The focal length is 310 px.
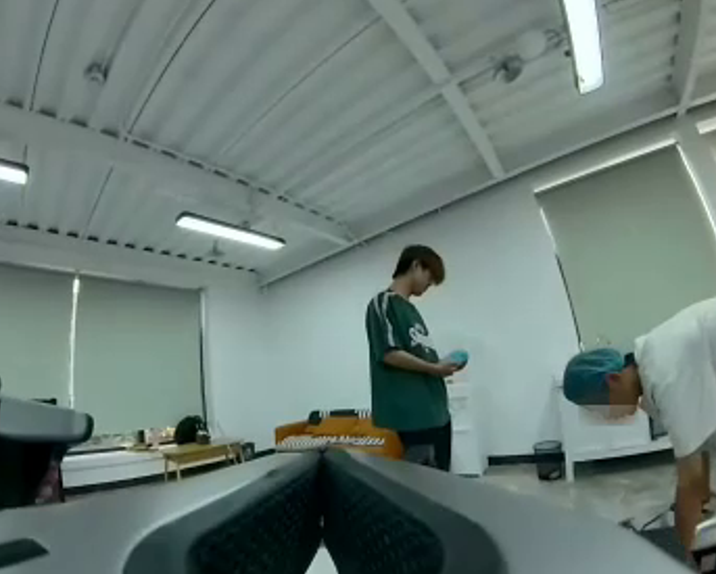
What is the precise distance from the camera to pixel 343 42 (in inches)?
64.08

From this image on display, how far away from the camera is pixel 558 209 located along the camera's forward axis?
2865 mm

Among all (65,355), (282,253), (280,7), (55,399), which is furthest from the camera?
(282,253)

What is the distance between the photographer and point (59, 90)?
1.31 meters

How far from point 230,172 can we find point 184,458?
2996mm

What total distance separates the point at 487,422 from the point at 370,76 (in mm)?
3170

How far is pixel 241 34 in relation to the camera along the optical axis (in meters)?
1.43

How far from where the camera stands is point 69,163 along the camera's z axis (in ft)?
6.27

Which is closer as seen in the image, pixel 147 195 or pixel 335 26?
pixel 335 26

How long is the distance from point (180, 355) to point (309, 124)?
3.53 metres

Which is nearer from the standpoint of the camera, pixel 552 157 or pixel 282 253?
pixel 552 157

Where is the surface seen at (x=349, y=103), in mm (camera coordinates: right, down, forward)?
(-39, -1343, 2118)

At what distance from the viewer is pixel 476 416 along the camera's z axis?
2849mm

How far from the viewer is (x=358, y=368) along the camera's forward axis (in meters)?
3.95

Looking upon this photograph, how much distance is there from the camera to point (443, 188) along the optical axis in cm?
332.4

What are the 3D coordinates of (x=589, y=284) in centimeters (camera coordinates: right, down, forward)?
(215.5, -2.9, 261.8)

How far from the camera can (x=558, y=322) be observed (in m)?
2.69

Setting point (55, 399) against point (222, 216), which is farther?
point (222, 216)

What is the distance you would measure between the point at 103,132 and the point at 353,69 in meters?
1.88

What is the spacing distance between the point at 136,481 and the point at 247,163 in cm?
377.0

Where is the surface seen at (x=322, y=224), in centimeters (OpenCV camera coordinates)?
(-41.1, -74.2, 364.8)

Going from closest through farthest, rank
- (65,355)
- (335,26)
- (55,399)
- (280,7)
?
(280,7)
(335,26)
(55,399)
(65,355)

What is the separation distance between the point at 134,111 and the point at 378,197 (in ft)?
8.17
